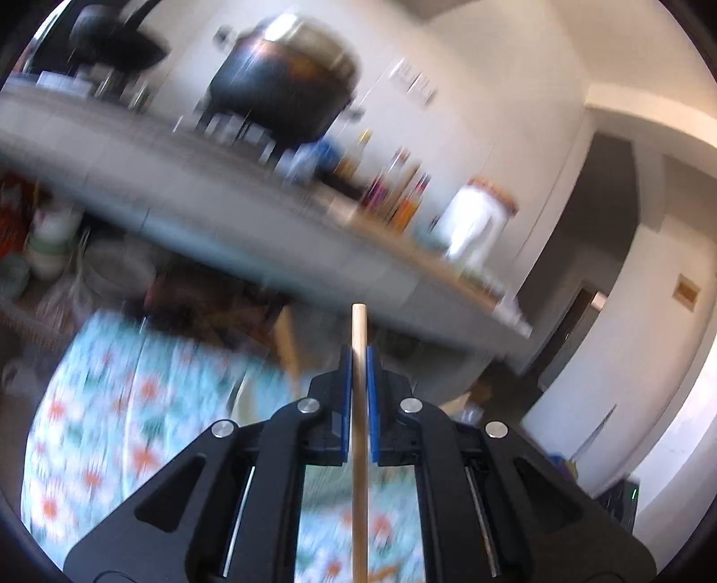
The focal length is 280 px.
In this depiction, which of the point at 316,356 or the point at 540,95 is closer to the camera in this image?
the point at 316,356

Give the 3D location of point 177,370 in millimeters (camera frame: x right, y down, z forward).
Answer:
(-261, 121, 316)

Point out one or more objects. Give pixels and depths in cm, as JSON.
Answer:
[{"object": "wooden chopstick", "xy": [359, 404], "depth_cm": 10.3}]

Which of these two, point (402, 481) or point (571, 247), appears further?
point (571, 247)

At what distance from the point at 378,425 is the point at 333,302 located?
353 mm

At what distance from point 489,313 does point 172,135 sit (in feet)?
2.00

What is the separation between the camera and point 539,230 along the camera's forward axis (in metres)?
1.42

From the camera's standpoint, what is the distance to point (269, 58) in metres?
0.32

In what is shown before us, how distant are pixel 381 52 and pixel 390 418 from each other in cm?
102.0

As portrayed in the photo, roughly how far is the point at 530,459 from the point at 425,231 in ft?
2.36

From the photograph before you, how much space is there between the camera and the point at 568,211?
389.7cm

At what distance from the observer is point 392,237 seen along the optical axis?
39.0 centimetres

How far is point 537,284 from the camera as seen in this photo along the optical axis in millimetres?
4124

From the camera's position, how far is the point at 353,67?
395 mm

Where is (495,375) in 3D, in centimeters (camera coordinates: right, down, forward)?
(187.1, 124.9, 333.8)

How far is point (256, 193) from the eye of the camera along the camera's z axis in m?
0.26

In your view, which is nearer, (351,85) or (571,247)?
(351,85)

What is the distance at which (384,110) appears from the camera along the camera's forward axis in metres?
0.79
